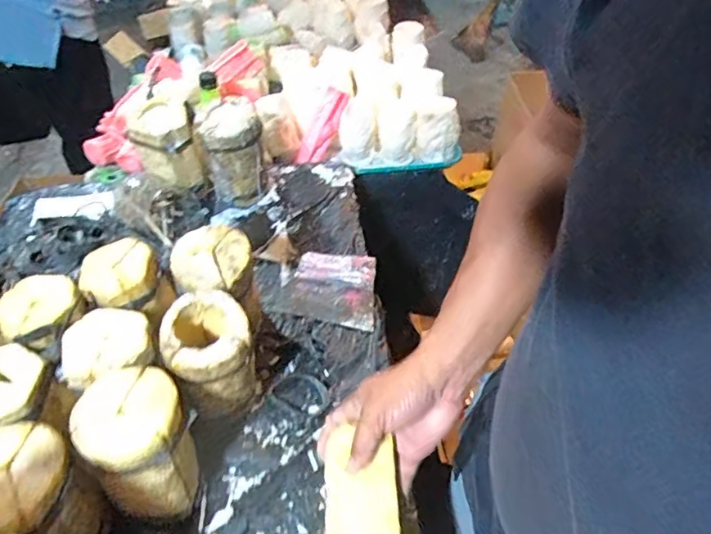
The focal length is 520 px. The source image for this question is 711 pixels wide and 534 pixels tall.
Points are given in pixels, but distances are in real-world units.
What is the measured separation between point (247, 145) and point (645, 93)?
0.598 metres

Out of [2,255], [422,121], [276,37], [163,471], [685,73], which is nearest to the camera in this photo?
[685,73]

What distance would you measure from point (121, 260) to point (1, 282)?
0.281m

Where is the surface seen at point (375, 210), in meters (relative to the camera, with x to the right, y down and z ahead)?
(0.035, -0.105, 0.975)

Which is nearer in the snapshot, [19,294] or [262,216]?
[19,294]

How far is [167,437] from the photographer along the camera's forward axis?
44.2cm

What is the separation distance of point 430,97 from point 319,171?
0.816 ft

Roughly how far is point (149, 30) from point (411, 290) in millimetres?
1543

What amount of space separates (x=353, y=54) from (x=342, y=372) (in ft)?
2.542

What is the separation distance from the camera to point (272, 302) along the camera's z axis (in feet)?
2.376

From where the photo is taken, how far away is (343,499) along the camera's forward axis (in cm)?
47.0

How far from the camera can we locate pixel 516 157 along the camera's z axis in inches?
18.44

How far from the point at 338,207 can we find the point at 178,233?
25.5 centimetres

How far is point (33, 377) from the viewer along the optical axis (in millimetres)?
480

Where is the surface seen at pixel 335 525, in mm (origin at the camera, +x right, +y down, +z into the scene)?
(-18, 227, 461)

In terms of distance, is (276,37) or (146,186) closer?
(146,186)

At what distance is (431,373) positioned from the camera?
1.525ft

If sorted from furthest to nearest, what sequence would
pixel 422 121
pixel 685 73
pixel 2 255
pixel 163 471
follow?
pixel 422 121
pixel 2 255
pixel 163 471
pixel 685 73

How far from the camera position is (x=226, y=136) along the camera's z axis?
731 millimetres

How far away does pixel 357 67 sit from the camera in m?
1.109

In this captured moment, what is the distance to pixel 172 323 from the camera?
1.687ft

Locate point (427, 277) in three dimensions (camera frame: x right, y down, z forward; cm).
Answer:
(14.9, 2.1, 111.2)

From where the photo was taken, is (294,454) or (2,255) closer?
(294,454)
